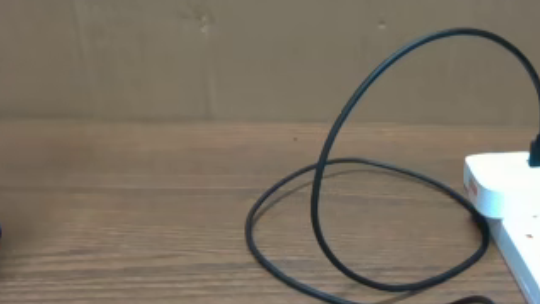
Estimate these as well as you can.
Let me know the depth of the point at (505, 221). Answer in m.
0.390m
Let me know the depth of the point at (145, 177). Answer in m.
0.534m
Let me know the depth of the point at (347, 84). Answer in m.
0.607m
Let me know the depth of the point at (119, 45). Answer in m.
0.631m
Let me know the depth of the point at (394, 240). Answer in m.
0.421m
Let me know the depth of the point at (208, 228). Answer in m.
0.453m
